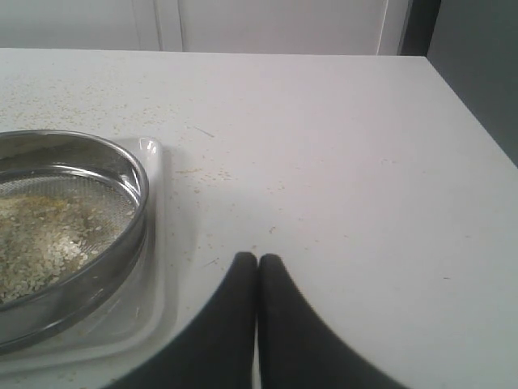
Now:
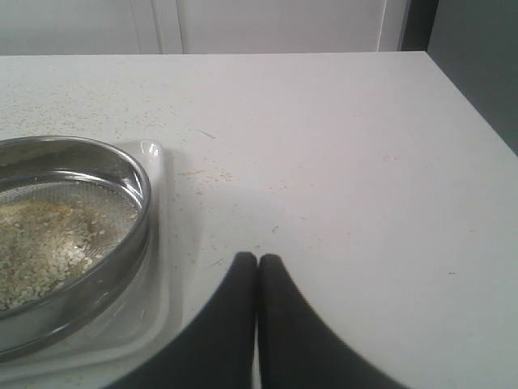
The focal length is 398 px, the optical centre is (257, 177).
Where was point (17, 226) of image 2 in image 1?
[13, 220]
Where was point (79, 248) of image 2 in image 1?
[75, 243]
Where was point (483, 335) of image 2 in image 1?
[477, 341]
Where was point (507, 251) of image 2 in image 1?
[502, 257]
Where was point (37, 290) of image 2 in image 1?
[32, 284]
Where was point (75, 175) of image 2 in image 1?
[73, 170]
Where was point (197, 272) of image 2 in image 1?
[192, 271]
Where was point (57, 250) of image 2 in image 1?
[53, 244]
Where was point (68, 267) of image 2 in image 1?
[63, 262]
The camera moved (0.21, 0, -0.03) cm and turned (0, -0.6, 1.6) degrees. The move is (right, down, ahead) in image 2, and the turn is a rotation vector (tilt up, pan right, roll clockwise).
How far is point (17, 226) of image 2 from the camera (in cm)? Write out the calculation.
In image 1: (13, 220)
Lens distortion: small
Without the rotation = (13, 220) rotated by (0, 0.6, -1.6) degrees = (20, 226)
Disparity in x = 20 - 17 = 3 px, too small to triangulate
Depth ≈ 33.9 cm
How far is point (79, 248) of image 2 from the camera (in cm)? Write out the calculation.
In image 1: (75, 243)
Lens distortion: small
Without the rotation = (75, 243) rotated by (0, 0.6, -1.6) degrees = (82, 248)
Disparity in x = 82 - 79 = 3 px, too small to triangulate
Depth ≈ 33.8 cm
